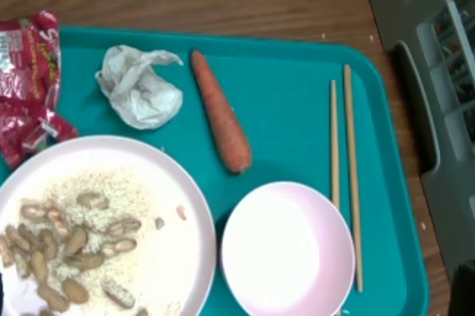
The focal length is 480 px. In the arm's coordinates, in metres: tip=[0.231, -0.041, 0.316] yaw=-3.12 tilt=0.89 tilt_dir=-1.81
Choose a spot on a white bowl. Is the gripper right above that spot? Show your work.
White bowl: at (289, 252)
Spot straight below the gripper: (103, 299)
Error right in the image ≈ 0.161 m
Error up in the image ≈ 0.042 m
Image right, in the arm's axes = (cos(yaw), sin(yaw)) = (cos(-3.12), sin(-3.12)) = (-1.000, -0.022)
Image up, in the arm's axes = (-sin(yaw), cos(yaw)) = (0.022, -1.000)
Move = error right · image right + error up · image up = 0.161 · (-1.000, -0.022) + 0.042 · (0.022, -1.000) = (-0.160, -0.046) m
Target = tip + move = (0.231, -0.041) + (-0.160, -0.046) = (0.071, -0.087) m
Length of the move = √((-0.160)² + (-0.046)²) = 0.166 m
Lined up (within 0.02 m)? 0.166 ≥ 0.02, so no
